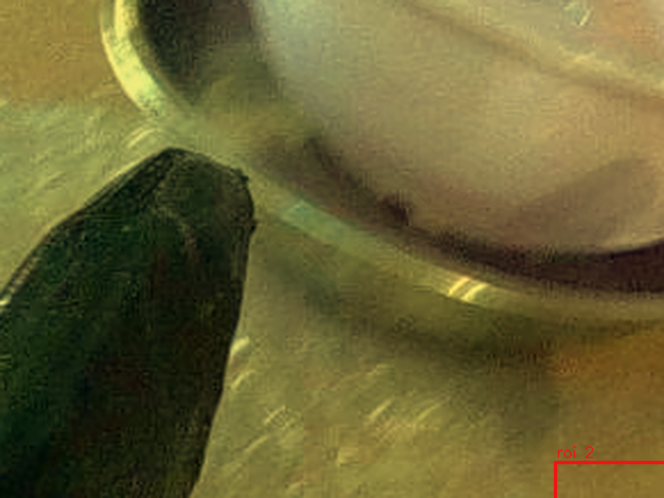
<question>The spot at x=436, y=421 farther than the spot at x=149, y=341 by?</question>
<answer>9.6 cm</answer>
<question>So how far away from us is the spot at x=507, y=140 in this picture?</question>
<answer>15.5 cm</answer>
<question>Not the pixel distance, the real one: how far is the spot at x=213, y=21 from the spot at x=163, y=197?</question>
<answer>14.7 cm</answer>
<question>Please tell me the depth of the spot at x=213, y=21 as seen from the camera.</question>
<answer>22.2 cm</answer>
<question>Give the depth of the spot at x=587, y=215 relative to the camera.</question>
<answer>16.8 cm</answer>
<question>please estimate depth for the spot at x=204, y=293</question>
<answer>8.7 cm</answer>
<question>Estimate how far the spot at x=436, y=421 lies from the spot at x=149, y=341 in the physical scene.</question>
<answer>10.4 cm</answer>
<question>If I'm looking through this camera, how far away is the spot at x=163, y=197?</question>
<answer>8.4 cm</answer>
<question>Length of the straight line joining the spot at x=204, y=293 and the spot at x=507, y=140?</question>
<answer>8.3 cm</answer>
